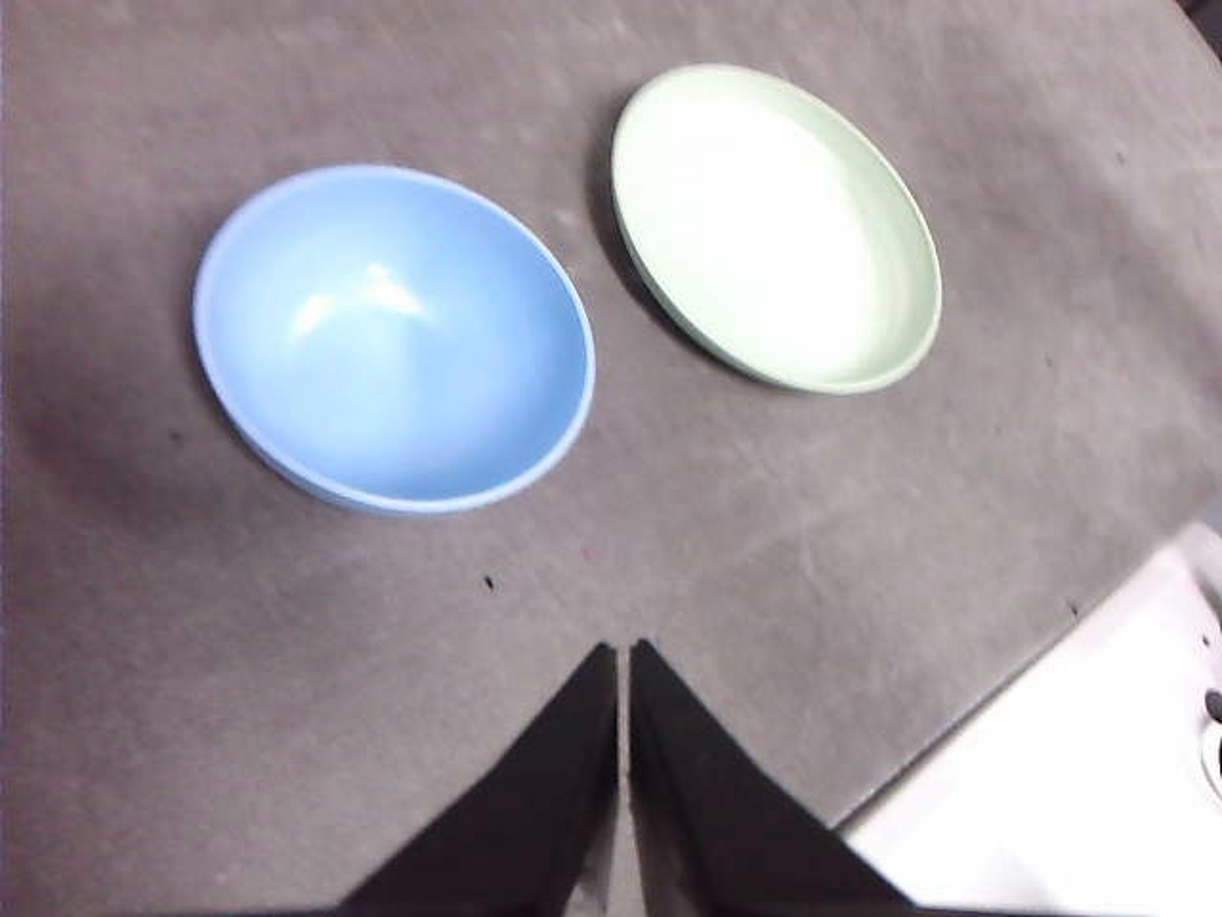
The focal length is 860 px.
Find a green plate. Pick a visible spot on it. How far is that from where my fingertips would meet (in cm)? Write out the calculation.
Where the fingertips would meet: pixel (632, 668), depth ≈ 12.3 cm
Green plate: pixel (774, 230), depth ≈ 48.0 cm
Forward = object depth - fingertip depth = 48.0 - 12.3 = 35.7 cm
Right of the fingertips ≈ 8.1 cm
Down from the fingertips ≈ -15.7 cm
Distance = sqrt(forward^2 + right^2 + down^2) = sqrt(35.7^2 + 8.1^2 + (-15.7)^2) = 39.8 cm
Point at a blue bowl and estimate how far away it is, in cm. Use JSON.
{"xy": [396, 344], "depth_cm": 35.2}
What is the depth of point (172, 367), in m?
0.320
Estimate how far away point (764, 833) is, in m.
0.075
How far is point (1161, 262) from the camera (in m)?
0.647
